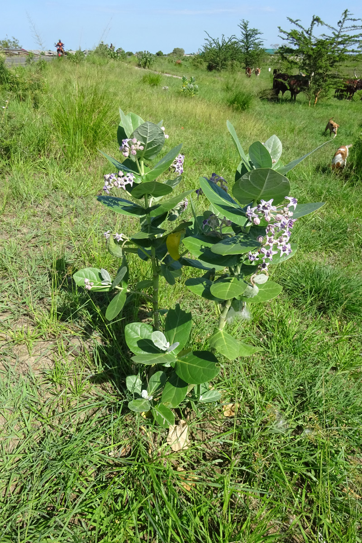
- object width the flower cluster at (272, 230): 11.2 cm
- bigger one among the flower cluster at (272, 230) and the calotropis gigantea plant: the calotropis gigantea plant
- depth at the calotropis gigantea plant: 113.9 cm
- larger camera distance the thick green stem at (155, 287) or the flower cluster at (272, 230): the thick green stem
